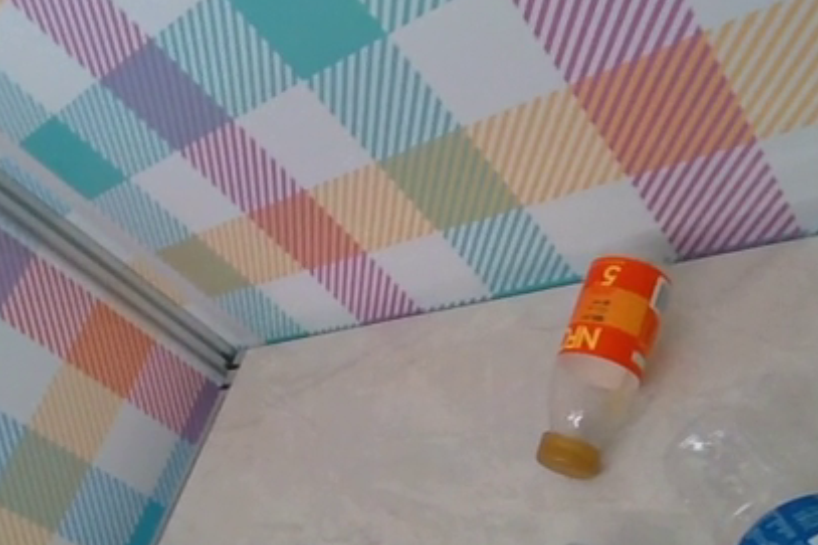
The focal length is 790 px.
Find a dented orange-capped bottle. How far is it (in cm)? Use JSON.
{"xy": [611, 332], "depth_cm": 52.1}
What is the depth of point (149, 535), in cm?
95.1
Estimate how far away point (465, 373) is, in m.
0.680
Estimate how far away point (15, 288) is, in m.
0.862
